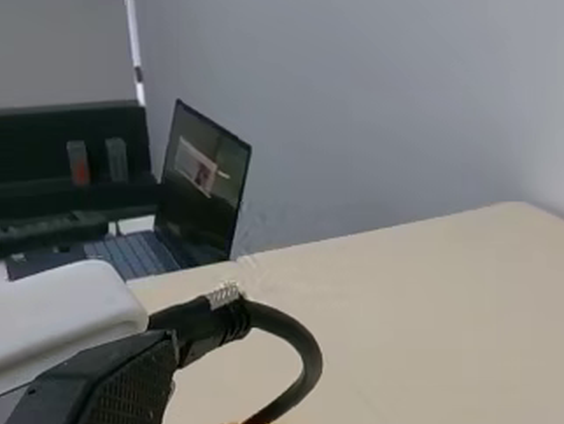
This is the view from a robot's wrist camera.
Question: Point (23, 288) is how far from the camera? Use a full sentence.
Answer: Point (23, 288) lies at roughly 12.8 centimeters from the camera.

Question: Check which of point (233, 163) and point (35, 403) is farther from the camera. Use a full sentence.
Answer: Of point (233, 163) and point (35, 403), the more remote from the camera is point (233, 163).

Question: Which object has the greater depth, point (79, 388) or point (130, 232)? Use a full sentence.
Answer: Of point (79, 388) and point (130, 232), the more remote from the camera is point (130, 232).

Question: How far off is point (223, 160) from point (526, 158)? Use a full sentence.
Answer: The straight-line distance between point (526, 158) and point (223, 160) is 36.8 centimeters.

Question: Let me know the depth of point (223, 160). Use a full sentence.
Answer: Point (223, 160) appears at a camera distance of 88.1 centimeters.

